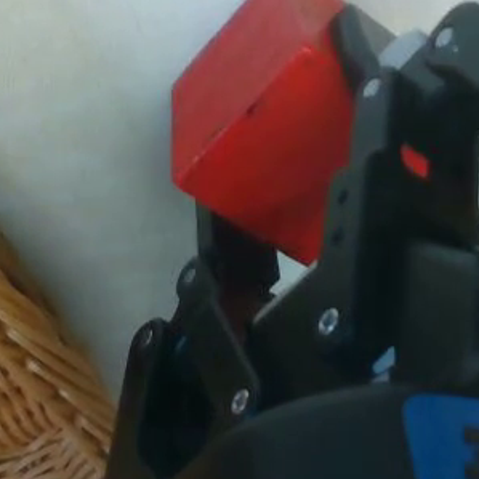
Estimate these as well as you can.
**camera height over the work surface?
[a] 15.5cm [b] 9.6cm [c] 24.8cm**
[c] 24.8cm

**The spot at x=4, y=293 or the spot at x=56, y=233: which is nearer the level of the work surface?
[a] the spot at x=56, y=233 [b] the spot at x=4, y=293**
[a] the spot at x=56, y=233

